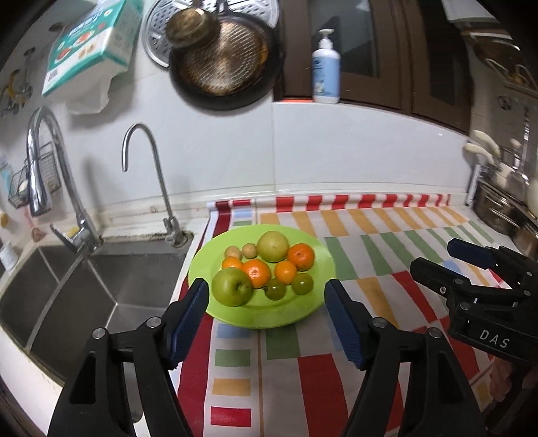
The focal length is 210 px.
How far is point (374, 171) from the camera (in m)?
0.457
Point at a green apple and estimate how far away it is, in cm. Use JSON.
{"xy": [231, 287], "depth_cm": 23.1}
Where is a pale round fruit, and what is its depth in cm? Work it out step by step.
Location: (272, 246)
Edge pixels: (257, 242), (288, 251)
Size in the image = √((288 - 257)² + (251 - 242)²) = 32 px
Actual size ≈ 4.8 cm
Distance from the camera = focal length × actual size / size in the image = 210 × 4.8 / 32 = 31.5 cm
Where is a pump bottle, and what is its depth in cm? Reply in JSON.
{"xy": [324, 70], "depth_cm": 33.1}
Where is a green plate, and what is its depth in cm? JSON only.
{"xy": [303, 302], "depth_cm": 24.9}
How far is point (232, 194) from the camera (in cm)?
47.3
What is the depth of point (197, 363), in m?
0.191
